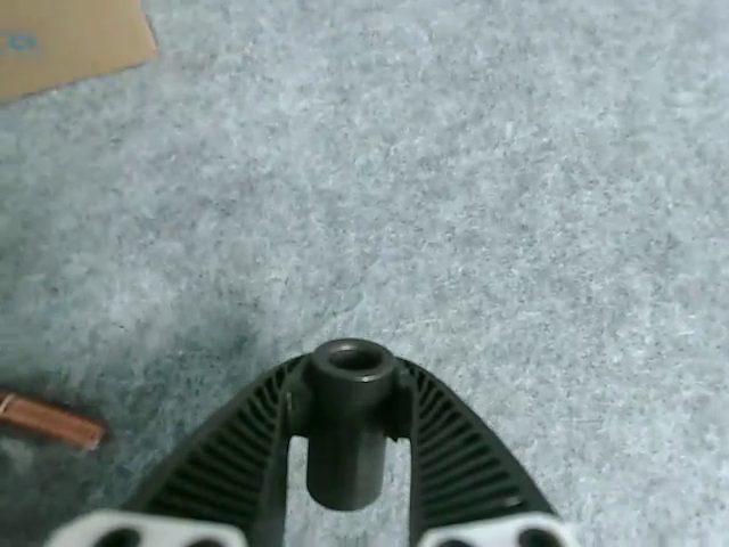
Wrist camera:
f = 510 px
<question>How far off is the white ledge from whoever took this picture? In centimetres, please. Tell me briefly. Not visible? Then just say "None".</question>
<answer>None</answer>
